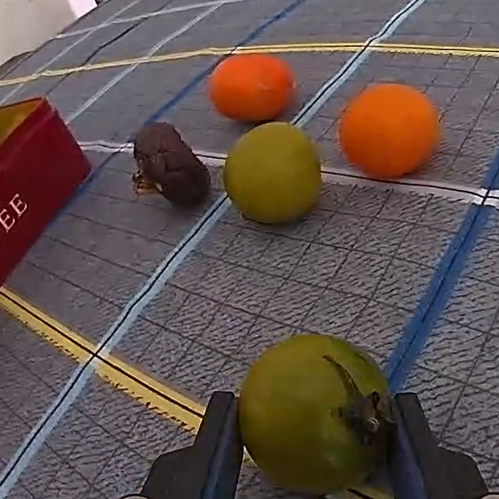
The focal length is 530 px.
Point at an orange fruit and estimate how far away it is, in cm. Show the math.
Position in the image: (390, 127)
Opposite edges: (338, 131), (438, 131)
Apparent size = 438 - 338 = 100 px
True size ~ 3.7 cm
Distance from the camera = focal length * true size / apparent size = 530 * 3.7 / 100 = 19.6 cm
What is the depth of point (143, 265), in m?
0.209
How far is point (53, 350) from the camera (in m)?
0.191
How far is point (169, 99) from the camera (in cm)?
31.6
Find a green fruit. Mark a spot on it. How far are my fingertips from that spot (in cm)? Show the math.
Where the fingertips would meet: at (316, 418), depth ~ 12.9 cm
Green fruit: at (274, 161), depth ~ 18.1 cm
Ahead = object depth - fingertip depth = 18.1 - 12.9 = 5.2 cm
Right of the fingertips ~ -1.4 cm
Down from the fingertips ~ -7.4 cm
Straight-line distance = sqrt(ahead**2 + right**2 + down**2) = sqrt(5.2**2 + (-1.4)**2 + (-7.4)**2) = 9.2 cm
